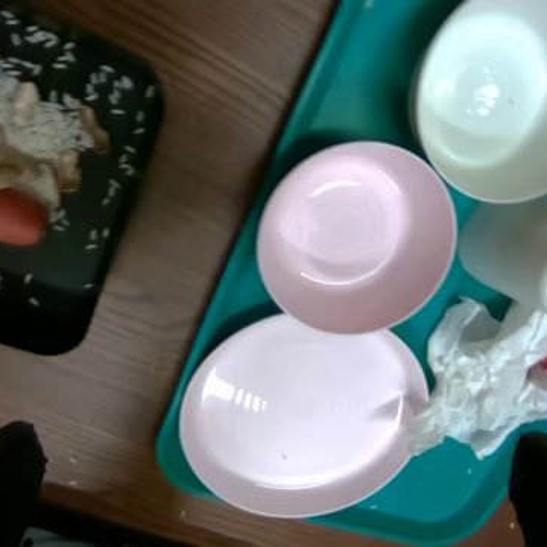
Operator: Scanning this image left to right, as in English, would you reach the carrot after or before the centre?
(A) after (B) before
Robot: B
Operator: If a marble started at the bowl at [356, 237] and rolled straight toward the left edge of the photo, would it cross the photo's centre line?
(A) yes (B) no
Robot: A
Operator: Would the carrot have to move rightward in the picture to reach its centre?
(A) yes (B) no
Robot: A
Operator: Does a rightward nudge carry the bowl at [356, 237] away from the centre or toward the centre of the image?
(A) away from the centre (B) toward the centre
Robot: A
